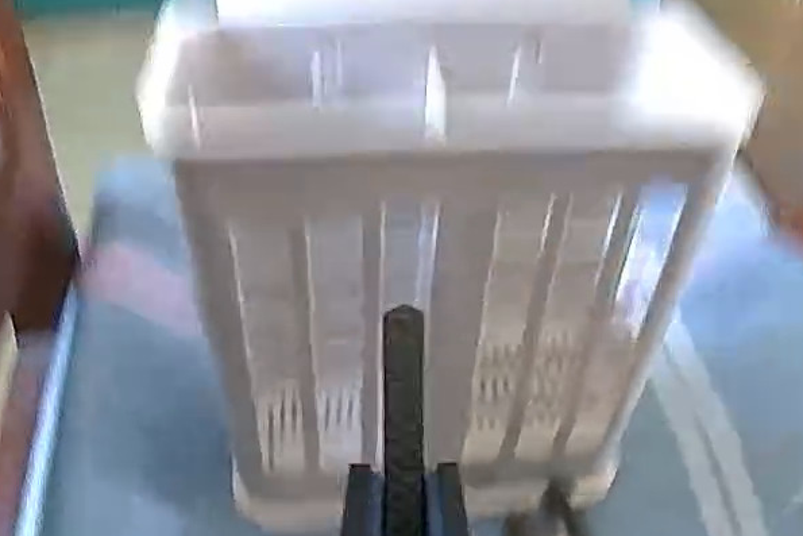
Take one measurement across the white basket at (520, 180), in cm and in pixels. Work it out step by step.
Actual span ~ 12.5 cm
Edge pixels: (195, 268), (711, 207)
Span in the image = sqrt((711 - 195)**2 + (268 - 207)**2) = 520 px
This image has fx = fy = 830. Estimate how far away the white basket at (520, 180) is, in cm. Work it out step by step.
Distance = focal length * actual span / span in the image = 830 * 12.5 / 520 = 20.0 cm
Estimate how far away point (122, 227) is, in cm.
33.0
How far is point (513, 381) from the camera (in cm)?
22.9
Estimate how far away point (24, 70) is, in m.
0.30
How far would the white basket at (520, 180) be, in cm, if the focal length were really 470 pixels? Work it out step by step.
Distance = focal length * actual span / span in the image = 470 * 12.5 / 520 = 11.3 cm
